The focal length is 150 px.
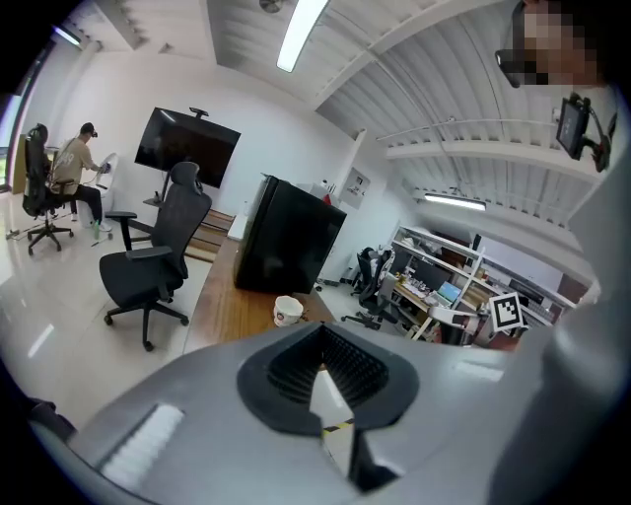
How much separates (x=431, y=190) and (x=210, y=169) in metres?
4.295

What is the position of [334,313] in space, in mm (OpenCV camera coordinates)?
(248, 899, 2037)

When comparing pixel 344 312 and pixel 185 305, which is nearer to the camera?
pixel 185 305

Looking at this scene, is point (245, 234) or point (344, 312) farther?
point (344, 312)

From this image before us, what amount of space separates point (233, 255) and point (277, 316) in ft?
1.783

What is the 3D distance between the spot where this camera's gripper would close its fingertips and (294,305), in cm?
47.8

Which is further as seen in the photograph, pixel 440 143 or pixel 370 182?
pixel 370 182

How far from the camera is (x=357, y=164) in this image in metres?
2.229

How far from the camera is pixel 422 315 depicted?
2486 millimetres

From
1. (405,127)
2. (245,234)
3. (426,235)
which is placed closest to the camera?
(245,234)

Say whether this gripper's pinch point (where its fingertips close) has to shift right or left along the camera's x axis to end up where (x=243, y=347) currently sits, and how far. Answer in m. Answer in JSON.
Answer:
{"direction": "left", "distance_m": 0.049}

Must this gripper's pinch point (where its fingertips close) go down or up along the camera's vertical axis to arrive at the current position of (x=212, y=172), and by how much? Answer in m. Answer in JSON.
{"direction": "up", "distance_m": 0.954}

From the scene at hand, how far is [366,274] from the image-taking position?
2697 mm

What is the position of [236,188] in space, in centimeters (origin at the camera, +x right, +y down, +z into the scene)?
(-111.3, -84.9, 180.5)

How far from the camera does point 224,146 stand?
51.86 inches

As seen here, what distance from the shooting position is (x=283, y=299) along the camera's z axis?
1.770ft

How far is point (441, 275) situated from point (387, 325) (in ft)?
4.151

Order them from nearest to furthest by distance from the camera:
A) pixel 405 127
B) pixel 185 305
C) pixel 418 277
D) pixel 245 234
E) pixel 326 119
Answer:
pixel 245 234 → pixel 185 305 → pixel 405 127 → pixel 326 119 → pixel 418 277

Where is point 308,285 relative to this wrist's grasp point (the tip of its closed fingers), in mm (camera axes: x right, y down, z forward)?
(-55, 123, 631)

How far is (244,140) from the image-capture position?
1.612 metres

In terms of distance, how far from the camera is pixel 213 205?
69.00 inches

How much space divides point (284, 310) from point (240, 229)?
101.4 cm

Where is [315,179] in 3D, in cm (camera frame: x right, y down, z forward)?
(-3.9, -113.0, 220.6)

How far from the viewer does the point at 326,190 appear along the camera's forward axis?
1.815m

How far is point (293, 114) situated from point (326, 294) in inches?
114.26

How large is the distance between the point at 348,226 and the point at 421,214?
2.576 meters

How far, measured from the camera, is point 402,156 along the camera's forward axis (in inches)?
82.18
